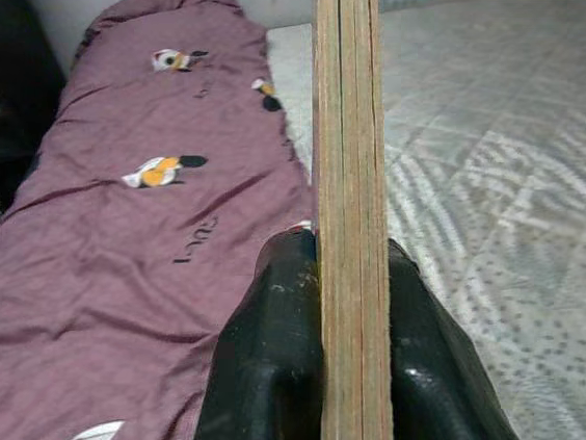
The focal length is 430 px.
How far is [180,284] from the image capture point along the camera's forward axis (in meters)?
0.50

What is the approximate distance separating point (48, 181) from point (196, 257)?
37.1cm

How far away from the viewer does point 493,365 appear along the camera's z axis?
404 mm

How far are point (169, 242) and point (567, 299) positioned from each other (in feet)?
1.57

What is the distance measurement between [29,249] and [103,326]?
0.22 metres

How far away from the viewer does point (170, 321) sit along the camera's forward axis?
45.5cm

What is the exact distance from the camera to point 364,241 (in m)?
0.07

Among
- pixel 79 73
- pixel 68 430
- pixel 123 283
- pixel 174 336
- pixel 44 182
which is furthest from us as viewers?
pixel 79 73

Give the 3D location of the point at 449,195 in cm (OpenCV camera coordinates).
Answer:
(22.7, -3.6, 60.6)

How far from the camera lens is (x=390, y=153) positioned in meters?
0.71

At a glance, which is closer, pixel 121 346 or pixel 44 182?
pixel 121 346

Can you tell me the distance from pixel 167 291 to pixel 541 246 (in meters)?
0.46

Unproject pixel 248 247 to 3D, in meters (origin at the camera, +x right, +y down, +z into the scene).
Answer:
(-0.056, 0.035, 0.540)

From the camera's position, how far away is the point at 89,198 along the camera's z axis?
0.67m

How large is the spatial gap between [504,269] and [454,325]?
1.577 feet

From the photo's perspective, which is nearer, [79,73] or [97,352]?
[97,352]

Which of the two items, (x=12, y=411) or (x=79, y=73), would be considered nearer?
(x=12, y=411)

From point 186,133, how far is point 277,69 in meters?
0.36

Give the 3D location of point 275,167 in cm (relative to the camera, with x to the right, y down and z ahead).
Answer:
(-2.7, -8.1, 66.2)

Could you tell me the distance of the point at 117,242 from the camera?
22.48 inches

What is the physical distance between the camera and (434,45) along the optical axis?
105.5 cm

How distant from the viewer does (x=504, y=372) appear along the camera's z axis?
1.301 feet

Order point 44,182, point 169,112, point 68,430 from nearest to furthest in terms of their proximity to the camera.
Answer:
point 68,430, point 44,182, point 169,112
